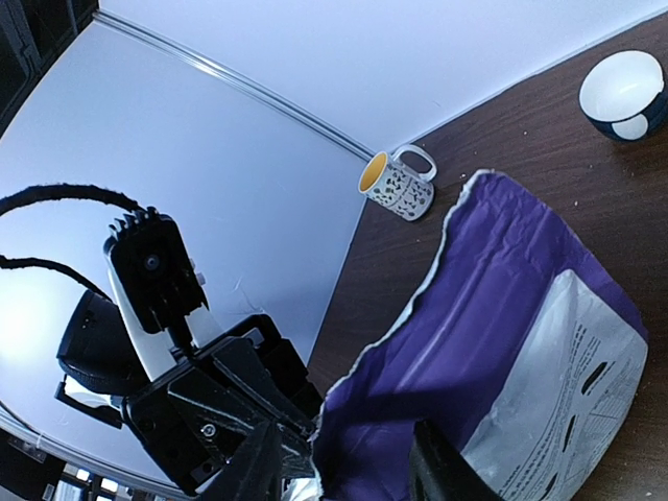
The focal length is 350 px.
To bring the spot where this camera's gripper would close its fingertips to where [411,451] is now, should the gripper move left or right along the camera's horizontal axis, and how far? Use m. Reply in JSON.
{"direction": "right", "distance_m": 0.018}

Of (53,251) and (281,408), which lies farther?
(53,251)

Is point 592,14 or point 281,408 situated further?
point 592,14

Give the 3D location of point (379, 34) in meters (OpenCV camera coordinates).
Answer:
(0.078, -0.415, 0.602)

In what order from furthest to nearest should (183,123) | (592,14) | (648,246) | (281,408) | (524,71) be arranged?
(183,123) → (524,71) → (592,14) → (648,246) → (281,408)

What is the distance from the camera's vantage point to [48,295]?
585mm

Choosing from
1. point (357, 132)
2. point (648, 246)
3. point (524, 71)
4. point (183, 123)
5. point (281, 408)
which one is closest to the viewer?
point (281, 408)

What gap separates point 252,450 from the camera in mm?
74

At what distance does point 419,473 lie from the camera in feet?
0.252

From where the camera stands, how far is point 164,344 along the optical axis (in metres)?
0.165

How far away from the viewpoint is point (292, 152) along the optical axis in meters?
0.914

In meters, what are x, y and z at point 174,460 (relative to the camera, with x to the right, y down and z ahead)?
(-0.082, 0.106, 0.142)

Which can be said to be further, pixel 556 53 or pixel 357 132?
pixel 357 132

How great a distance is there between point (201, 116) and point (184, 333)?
31.13 inches

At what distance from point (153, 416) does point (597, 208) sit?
0.439 meters

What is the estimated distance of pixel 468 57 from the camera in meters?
0.573

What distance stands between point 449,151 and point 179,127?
63.1 cm

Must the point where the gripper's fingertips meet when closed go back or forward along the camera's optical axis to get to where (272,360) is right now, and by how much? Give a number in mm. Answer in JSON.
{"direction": "forward", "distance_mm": 105}

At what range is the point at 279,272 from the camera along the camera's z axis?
2.767 ft

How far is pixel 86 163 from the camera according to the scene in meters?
0.657

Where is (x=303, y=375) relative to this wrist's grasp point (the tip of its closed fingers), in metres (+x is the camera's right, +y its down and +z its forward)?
(-0.023, 0.022, 0.112)

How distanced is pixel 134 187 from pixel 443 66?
0.715 metres

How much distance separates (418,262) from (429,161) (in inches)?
7.15

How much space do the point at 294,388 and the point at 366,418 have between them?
0.118m

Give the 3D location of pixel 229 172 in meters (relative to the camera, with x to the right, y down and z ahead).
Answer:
(-0.268, -0.184, 0.823)

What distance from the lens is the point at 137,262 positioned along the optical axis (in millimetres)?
135

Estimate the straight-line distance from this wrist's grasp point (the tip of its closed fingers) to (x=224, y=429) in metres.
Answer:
0.077
